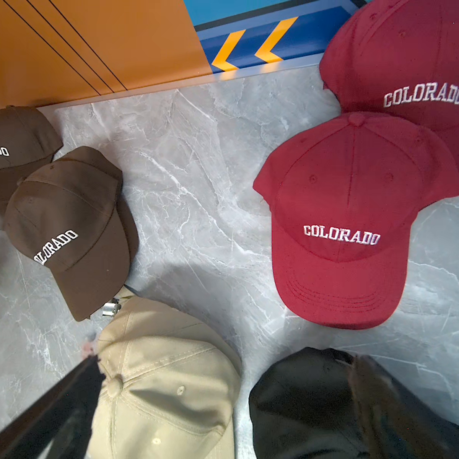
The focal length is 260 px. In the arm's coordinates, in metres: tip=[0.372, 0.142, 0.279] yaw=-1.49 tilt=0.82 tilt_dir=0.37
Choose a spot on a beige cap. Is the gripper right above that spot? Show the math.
Beige cap: at (171, 368)
Where the gripper would land: (287, 329)
Gap right in the picture ≈ -0.107 m
Gap up in the picture ≈ -0.032 m
Picture right, in the arm's axes = (cos(yaw), sin(yaw)) = (cos(-1.49), sin(-1.49)) = (0.081, -0.997)
Picture up, in the arm's axes = (-sin(yaw), cos(yaw)) = (0.997, 0.081)
Move = gap right × picture right + gap up × picture up = -0.107 × (0.081, -0.997) + (-0.032) × (0.997, 0.081) = (-0.041, 0.104) m
Goal = tip + move = (0.372, 0.142) + (-0.041, 0.104) = (0.331, 0.246) m
Distance to move = √((-0.041)² + 0.104²) = 0.112 m
Lined up (within 0.02 m)? 0.112 ≥ 0.02, so no
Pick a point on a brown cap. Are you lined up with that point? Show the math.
Brown cap: at (70, 223)
Where the gripper would land: (287, 329)
Gap right in the picture ≈ -0.302 m
Gap up in the picture ≈ 0.135 m
Picture right, in the arm's axes = (cos(yaw), sin(yaw)) = (cos(-1.49), sin(-1.49)) = (0.081, -0.997)
Picture up, in the arm's axes = (-sin(yaw), cos(yaw)) = (0.997, 0.081)
Move = gap right × picture right + gap up × picture up = -0.302 × (0.081, -0.997) + 0.135 × (0.997, 0.081) = (0.110, 0.312) m
Goal = tip + move = (0.372, 0.142) + (0.110, 0.312) = (0.482, 0.454) m
Distance to move = √(0.110² + 0.312²) = 0.331 m
Lined up (within 0.02 m)? 0.331 ≥ 0.02, so no
